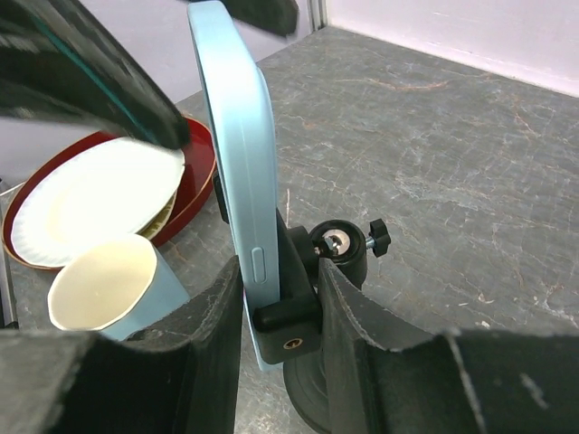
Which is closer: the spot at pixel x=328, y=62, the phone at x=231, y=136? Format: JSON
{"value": "phone at x=231, y=136"}
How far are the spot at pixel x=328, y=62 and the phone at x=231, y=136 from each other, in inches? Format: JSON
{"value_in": 25.2}
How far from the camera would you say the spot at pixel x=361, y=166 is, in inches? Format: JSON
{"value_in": 17.6}
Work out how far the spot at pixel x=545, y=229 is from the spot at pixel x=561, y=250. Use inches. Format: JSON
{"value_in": 1.0}
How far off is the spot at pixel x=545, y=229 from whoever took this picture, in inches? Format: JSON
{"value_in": 13.4}
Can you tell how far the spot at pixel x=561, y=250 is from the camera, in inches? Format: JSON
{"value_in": 12.7}
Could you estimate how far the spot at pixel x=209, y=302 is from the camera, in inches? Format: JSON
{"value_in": 3.8}
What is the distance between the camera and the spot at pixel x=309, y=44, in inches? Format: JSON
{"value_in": 28.2}
